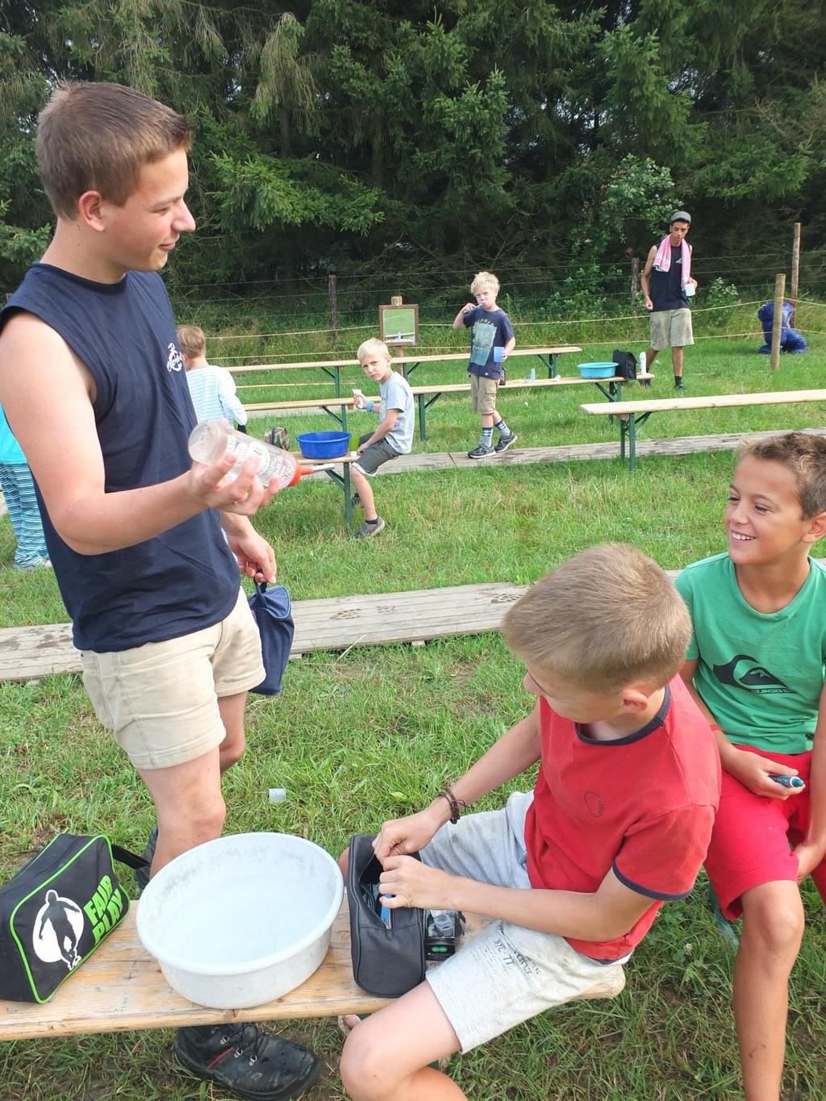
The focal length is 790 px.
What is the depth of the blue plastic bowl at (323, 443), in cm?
518.8
